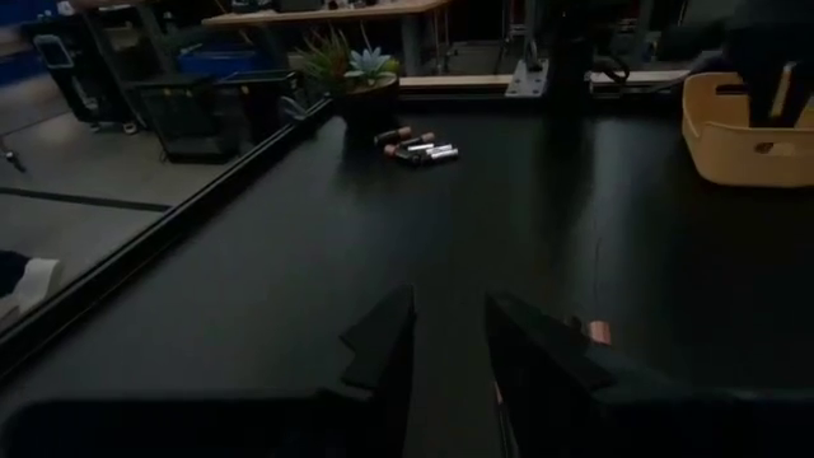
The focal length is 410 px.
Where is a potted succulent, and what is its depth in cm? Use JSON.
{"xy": [358, 75], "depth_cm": 52.6}
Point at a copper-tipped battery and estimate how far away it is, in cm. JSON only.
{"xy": [400, 134], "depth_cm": 53.2}
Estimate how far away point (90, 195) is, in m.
2.447
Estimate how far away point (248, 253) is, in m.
0.374
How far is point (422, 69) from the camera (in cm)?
284.5
